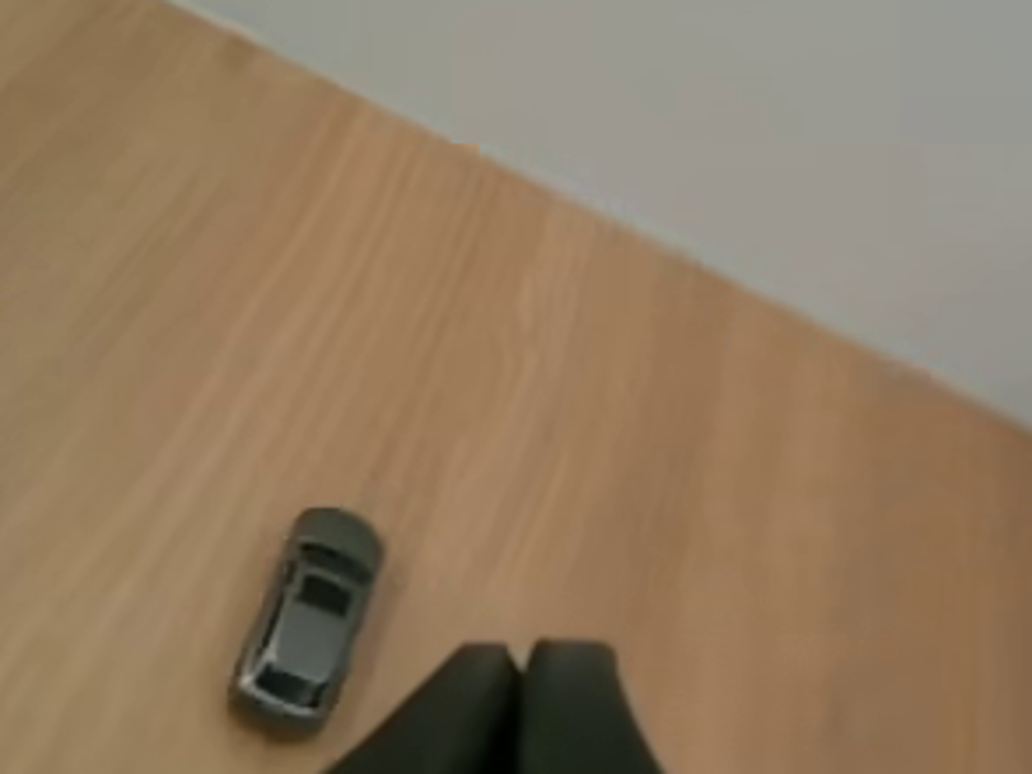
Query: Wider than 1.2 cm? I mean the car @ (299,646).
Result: Yes.
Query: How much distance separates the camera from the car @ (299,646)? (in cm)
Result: Approx. 34.1 cm.
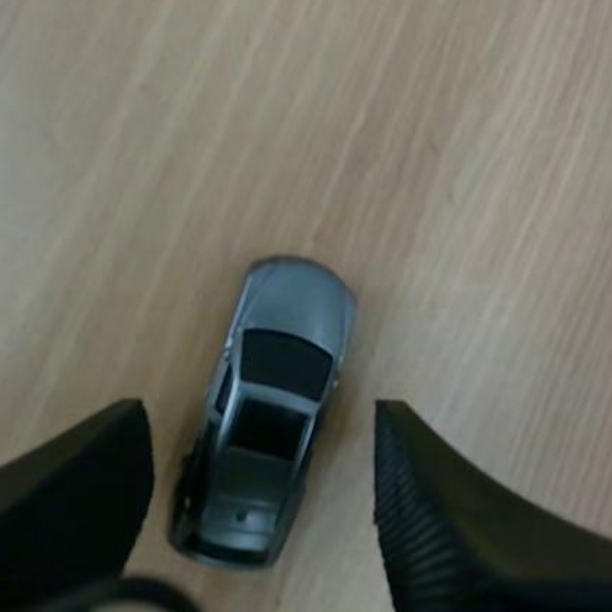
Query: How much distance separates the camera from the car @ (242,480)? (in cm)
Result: Approx. 11.3 cm.
